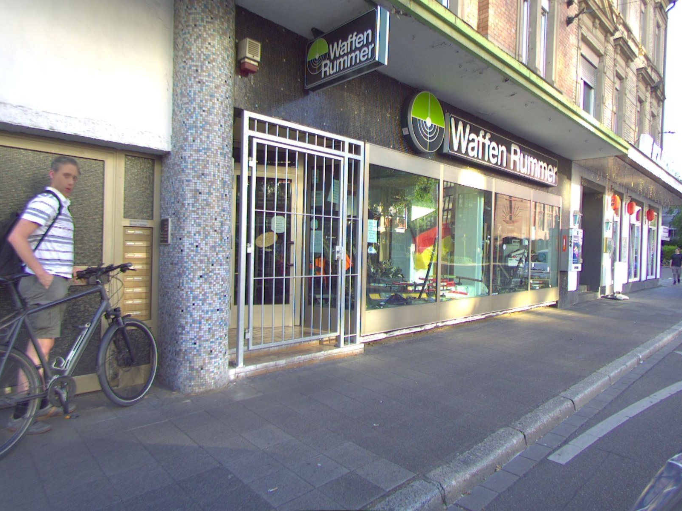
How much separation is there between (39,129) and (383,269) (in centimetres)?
545

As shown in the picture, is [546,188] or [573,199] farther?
[573,199]

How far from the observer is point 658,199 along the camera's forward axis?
18.1m

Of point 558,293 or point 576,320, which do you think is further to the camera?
point 558,293

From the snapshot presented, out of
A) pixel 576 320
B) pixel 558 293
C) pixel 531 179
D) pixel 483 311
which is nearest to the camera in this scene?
pixel 483 311

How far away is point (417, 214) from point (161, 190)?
483 centimetres

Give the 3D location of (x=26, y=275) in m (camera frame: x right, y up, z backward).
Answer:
(-2.28, -0.14, -3.07)

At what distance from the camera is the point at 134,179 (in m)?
4.12

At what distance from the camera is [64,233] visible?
3.29 metres

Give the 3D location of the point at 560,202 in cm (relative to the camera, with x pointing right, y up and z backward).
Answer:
(531, 124, -1020)

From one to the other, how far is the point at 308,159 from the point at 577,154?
810cm

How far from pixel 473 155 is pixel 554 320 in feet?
12.6

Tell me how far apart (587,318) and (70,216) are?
9.13m

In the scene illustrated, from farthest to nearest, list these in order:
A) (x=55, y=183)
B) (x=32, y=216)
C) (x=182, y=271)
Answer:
1. (x=182, y=271)
2. (x=55, y=183)
3. (x=32, y=216)

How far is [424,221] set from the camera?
7.94 meters

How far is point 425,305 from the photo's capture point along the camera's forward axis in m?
6.53

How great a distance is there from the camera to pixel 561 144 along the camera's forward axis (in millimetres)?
9575

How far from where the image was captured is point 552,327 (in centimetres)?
770

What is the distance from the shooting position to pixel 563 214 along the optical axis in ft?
34.1

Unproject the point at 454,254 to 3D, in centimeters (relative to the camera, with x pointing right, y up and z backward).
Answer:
(233, 1, -866)

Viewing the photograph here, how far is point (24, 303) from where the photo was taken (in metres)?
2.84

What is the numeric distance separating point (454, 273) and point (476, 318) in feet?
3.41

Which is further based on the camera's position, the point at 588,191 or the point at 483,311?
the point at 588,191
